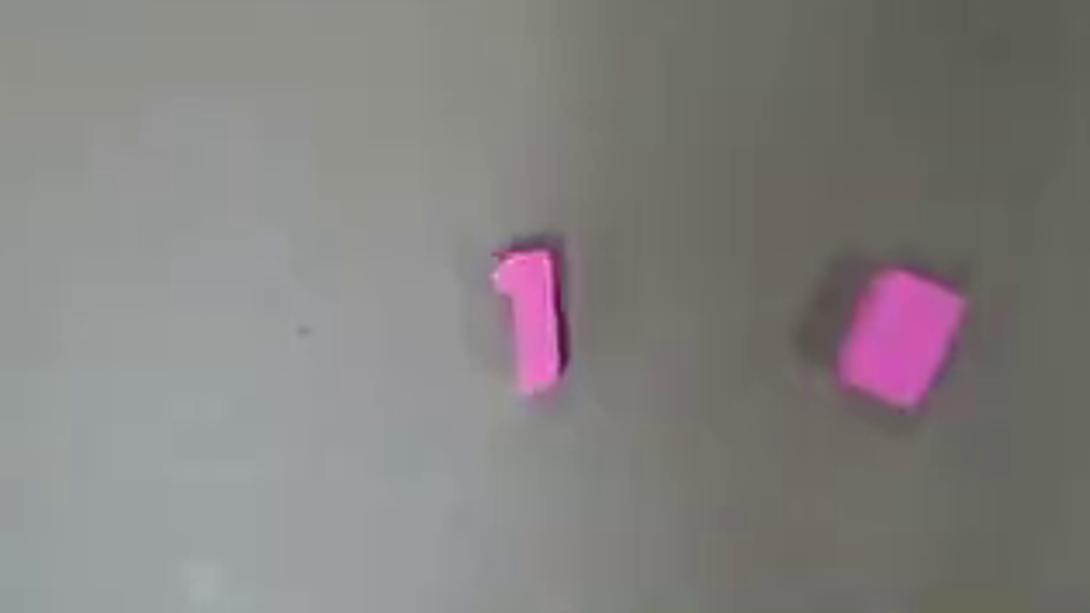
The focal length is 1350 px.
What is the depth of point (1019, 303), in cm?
36.7
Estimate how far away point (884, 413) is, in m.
0.375
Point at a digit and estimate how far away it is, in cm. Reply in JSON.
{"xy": [534, 320], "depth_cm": 36.0}
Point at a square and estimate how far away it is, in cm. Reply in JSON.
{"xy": [897, 334], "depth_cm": 35.7}
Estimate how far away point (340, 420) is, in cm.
38.0
